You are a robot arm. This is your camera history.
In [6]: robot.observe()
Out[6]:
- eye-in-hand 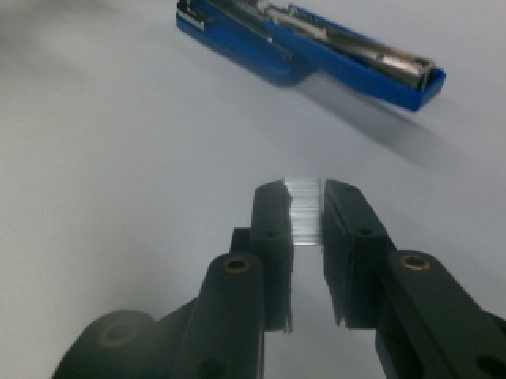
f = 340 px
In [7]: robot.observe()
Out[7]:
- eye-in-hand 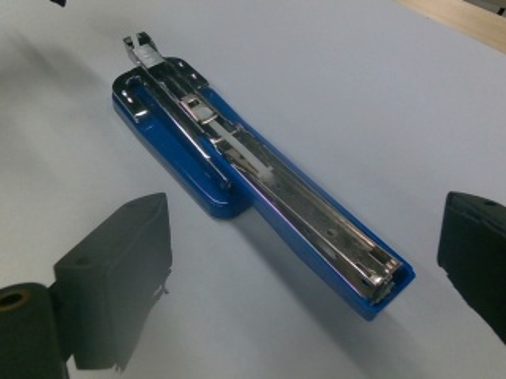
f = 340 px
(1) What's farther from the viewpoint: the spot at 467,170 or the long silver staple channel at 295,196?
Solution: spot at 467,170
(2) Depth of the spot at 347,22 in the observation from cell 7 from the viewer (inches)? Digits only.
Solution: 11.6
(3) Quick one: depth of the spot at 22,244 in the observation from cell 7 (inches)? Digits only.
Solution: 7.0
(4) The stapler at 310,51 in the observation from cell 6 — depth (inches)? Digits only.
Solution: 7.8
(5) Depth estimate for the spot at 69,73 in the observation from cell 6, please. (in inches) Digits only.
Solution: 10.4
